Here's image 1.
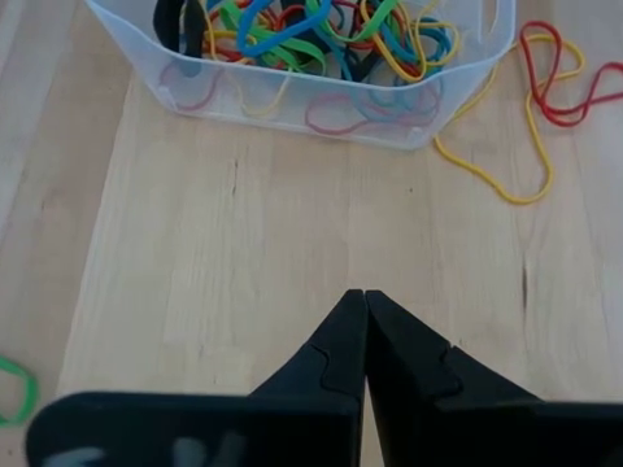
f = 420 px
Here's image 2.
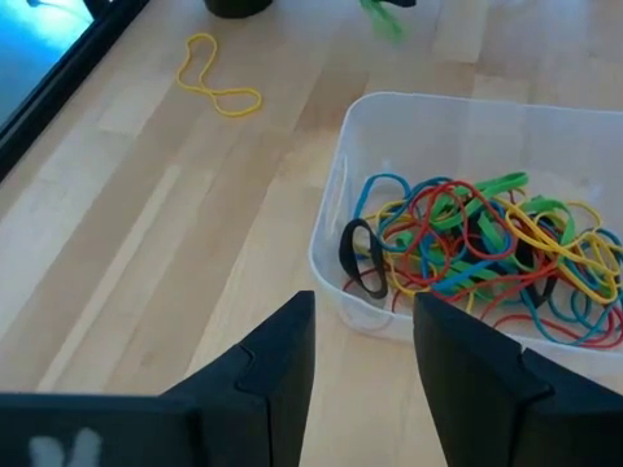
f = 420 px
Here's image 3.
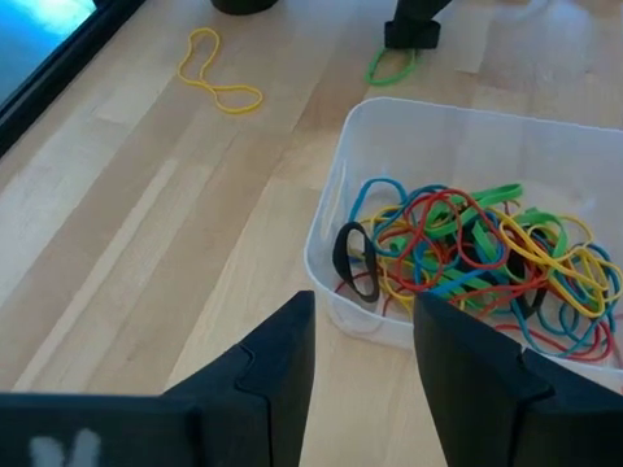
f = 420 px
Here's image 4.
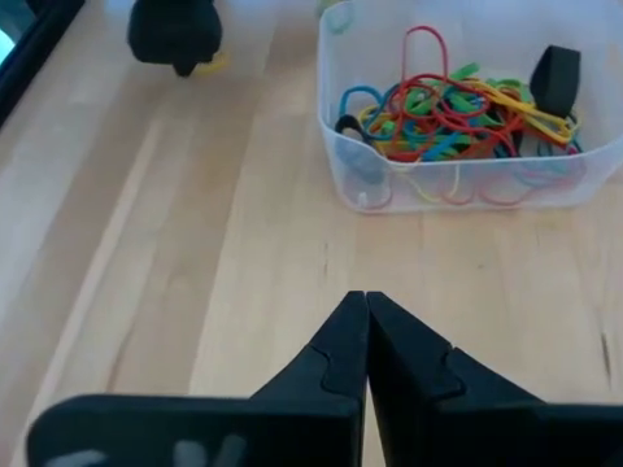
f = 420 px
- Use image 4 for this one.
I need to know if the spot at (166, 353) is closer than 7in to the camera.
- no
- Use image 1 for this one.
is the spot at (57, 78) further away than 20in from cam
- no
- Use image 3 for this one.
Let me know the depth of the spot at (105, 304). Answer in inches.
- approx. 11.5in
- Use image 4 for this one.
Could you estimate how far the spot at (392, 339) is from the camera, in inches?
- approx. 3.0in
